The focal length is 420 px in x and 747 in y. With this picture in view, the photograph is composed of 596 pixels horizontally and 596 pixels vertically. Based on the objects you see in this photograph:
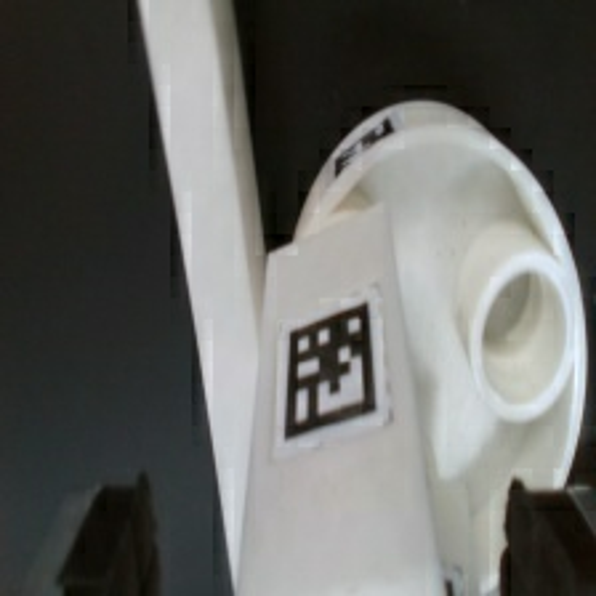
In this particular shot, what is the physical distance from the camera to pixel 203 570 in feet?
0.642

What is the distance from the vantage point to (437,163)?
136 mm

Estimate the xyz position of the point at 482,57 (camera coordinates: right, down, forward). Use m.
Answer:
(0.062, -0.046, 0.145)

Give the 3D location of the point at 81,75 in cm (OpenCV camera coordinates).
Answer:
(-8.1, -4.5, 15.4)

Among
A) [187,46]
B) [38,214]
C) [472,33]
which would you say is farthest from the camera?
[38,214]

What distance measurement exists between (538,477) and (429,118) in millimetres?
81

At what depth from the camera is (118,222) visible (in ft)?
0.541

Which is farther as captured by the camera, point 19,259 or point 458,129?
point 19,259

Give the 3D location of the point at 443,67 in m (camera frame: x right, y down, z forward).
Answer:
(0.049, -0.044, 0.147)

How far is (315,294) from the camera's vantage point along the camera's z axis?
0.353 ft

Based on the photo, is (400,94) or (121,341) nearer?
(400,94)

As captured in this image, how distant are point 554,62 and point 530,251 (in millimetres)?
44

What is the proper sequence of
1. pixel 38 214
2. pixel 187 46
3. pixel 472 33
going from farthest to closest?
pixel 38 214
pixel 472 33
pixel 187 46

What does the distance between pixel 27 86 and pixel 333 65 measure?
0.113m

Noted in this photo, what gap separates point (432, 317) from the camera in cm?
15.4

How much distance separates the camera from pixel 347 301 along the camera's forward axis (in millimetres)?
102

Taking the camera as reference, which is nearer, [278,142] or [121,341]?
[278,142]

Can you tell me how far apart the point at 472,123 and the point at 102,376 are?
15.4 centimetres

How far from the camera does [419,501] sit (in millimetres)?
71

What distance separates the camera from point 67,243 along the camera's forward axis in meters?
0.168

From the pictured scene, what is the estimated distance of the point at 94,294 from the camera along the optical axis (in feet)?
0.563

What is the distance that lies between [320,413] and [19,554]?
189 millimetres

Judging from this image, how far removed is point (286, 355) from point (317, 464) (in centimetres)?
2.2
